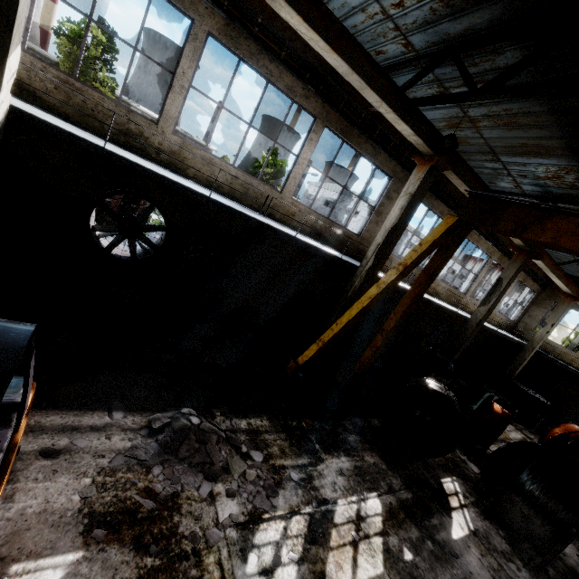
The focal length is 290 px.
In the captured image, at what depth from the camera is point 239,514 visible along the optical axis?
468 centimetres

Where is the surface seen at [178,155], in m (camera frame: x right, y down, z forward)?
(-3.13, -3.80, 8.19)

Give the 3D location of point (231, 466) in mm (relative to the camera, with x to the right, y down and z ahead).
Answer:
(-1071, 3246, 5312)

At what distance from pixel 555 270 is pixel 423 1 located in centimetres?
1429

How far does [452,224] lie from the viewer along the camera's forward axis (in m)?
7.29

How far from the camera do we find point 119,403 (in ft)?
18.1

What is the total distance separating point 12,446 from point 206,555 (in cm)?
283

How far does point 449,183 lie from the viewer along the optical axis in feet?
42.7

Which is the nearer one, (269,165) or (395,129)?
(395,129)

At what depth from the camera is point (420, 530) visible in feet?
20.1

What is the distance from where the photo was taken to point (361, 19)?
23.8 feet

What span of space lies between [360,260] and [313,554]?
1022 cm

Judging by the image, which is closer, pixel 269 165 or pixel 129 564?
pixel 129 564

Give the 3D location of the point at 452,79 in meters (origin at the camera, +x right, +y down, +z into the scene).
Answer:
(4.34, -5.59, 7.70)

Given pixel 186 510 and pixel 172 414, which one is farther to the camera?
pixel 172 414

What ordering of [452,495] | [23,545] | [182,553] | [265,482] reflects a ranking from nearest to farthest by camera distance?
1. [23,545]
2. [182,553]
3. [265,482]
4. [452,495]

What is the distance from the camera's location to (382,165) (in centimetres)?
1113

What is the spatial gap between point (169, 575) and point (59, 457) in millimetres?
2255

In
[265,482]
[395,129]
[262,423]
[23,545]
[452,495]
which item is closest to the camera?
[23,545]

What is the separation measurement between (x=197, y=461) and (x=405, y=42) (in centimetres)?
1050

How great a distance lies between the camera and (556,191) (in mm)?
10547

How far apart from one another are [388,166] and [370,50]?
402cm

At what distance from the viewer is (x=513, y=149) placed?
940 centimetres
